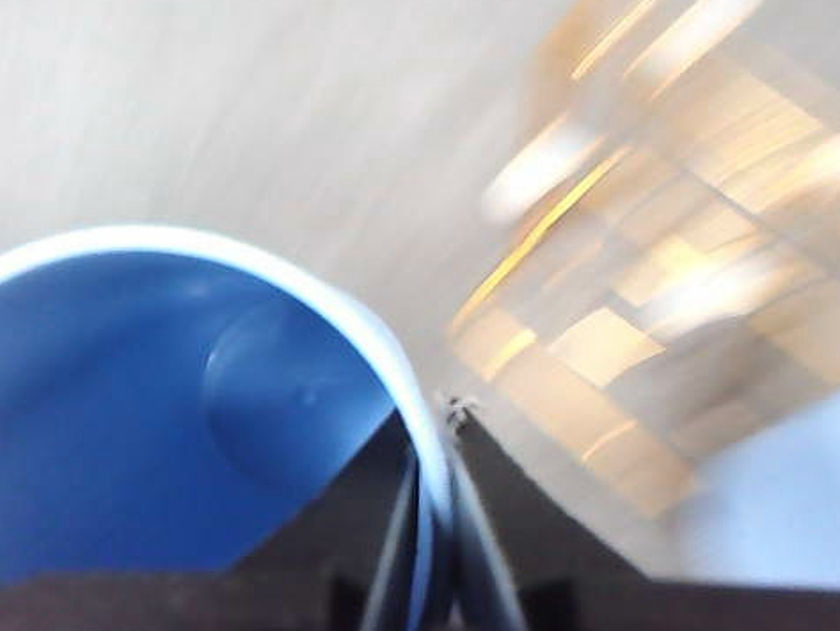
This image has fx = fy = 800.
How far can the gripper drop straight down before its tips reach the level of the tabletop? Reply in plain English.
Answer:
The drop is 27.7cm.
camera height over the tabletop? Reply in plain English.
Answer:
The camera is at 40.9cm.
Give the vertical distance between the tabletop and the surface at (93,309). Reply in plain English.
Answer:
It's 27.6cm up.
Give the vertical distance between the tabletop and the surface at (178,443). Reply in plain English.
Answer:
Its height is 22.9cm.
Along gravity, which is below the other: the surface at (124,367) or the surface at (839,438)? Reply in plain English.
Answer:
The surface at (839,438) is lower.
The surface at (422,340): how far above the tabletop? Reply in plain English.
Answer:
It's 0.0cm up.
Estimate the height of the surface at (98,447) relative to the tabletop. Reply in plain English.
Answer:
Its height is 25.0cm.
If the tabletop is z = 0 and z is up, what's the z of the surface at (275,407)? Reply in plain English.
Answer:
Its height is 22.0cm.
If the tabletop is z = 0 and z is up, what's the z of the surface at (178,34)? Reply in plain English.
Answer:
Its height is 0.0cm.
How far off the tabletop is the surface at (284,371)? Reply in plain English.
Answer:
It's 22.5cm up.
